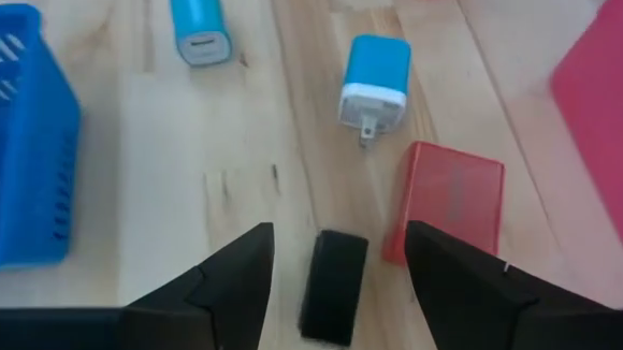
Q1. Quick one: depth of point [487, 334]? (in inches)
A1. ~2.6 in.

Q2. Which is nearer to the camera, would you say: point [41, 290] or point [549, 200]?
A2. Point [41, 290].

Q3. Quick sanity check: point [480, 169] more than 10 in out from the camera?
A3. No.

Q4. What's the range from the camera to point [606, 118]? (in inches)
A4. ~6.9 in.

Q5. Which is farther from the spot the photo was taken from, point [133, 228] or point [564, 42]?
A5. Point [564, 42].

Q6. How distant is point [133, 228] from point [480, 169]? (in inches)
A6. ~6.7 in.

